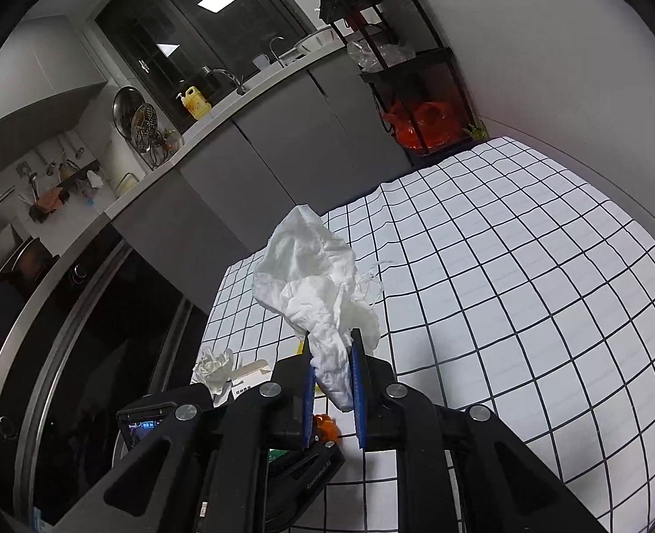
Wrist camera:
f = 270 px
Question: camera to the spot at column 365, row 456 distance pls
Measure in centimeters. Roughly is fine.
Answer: About 19 cm.

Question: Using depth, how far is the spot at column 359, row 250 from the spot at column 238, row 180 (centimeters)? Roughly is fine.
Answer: About 91 cm.

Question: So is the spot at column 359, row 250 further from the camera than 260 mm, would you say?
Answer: Yep.

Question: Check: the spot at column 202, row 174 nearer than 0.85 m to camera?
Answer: Nope.

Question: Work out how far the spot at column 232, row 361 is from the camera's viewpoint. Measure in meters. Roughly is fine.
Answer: About 0.35 m.

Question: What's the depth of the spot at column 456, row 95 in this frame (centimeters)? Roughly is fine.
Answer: About 60 cm.

